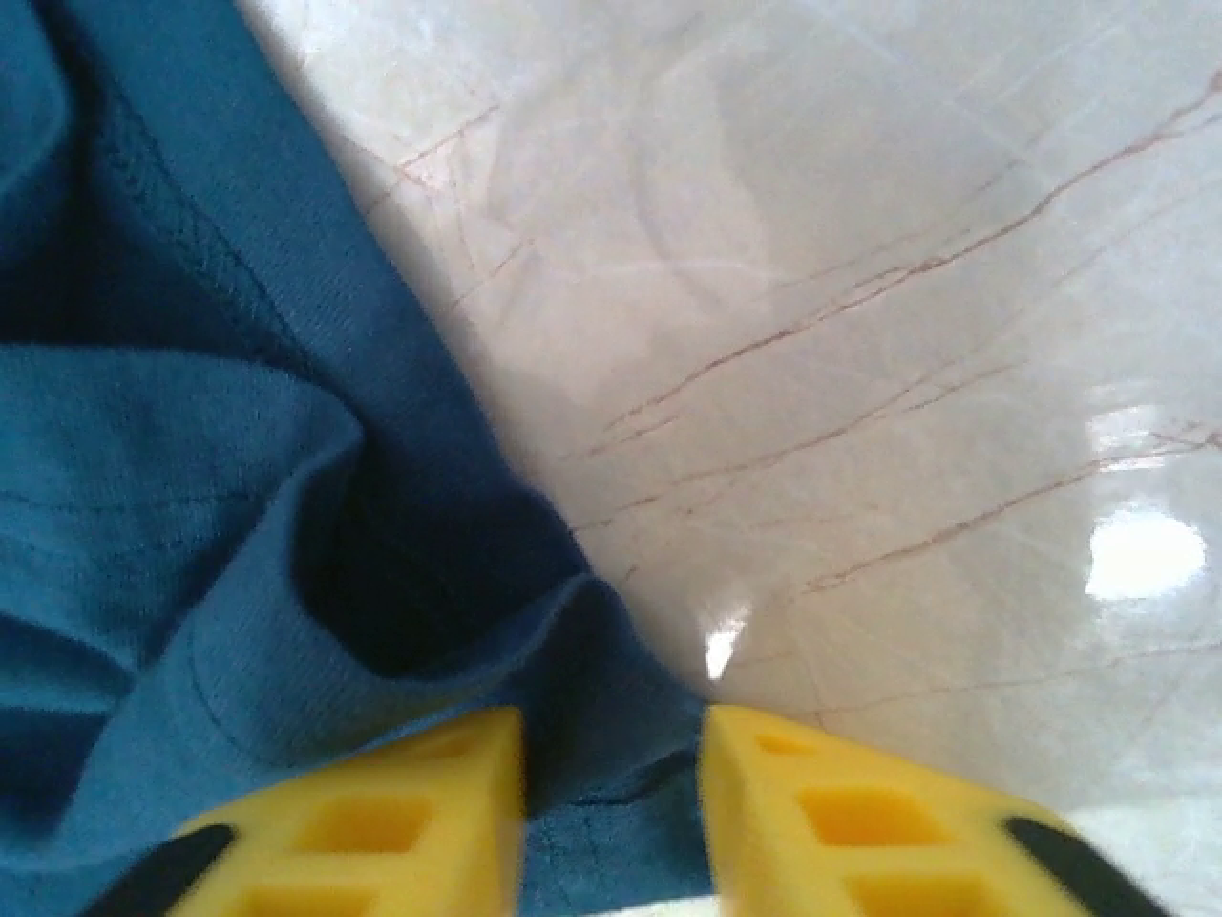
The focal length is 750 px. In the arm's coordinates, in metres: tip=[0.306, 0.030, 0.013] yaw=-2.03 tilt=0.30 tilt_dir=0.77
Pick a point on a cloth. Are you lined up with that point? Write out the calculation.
Cloth: pixel (277, 554)
Spot straight below the gripper: (614, 744)
Error right in the image ≈ -0.029 m
Error up in the image ≈ 0.031 m
Image right, in the arm's axes = (cos(yaw), sin(yaw)) = (cos(-2.03), sin(-2.03)) = (-0.443, -0.896)
Image up, in the arm's axes = (-sin(yaw), cos(yaw)) = (0.896, -0.443)
Move = error right · image right + error up · image up = -0.029 · (-0.443, -0.896) + 0.031 · (0.896, -0.443) = (0.041, 0.012) m
Target = tip + move = (0.306, 0.030) + (0.041, 0.012) = (0.347, 0.042) m
Distance to move = √(0.041² + 0.012²) = 0.043 m
Lined up (within 0.02 m)? 0.043 ≥ 0.02, so no
